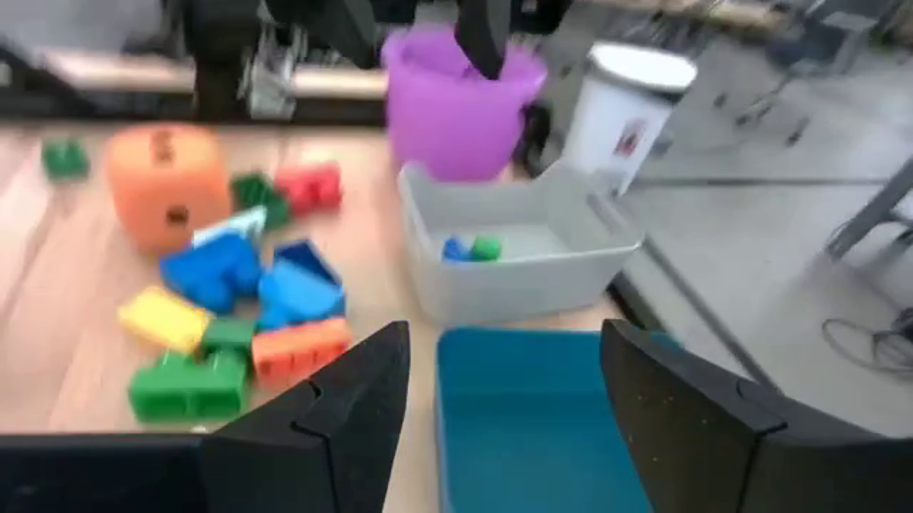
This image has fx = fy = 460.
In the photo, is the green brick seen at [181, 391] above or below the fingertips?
Below
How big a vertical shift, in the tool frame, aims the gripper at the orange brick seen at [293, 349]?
11.3 centimeters down
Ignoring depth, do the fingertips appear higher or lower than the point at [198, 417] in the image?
Higher
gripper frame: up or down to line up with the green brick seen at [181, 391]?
Down
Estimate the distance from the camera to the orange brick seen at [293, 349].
31.5 centimeters
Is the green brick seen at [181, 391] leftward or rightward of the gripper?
Left
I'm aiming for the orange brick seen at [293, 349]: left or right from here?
Left
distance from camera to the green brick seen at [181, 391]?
28.1 centimeters
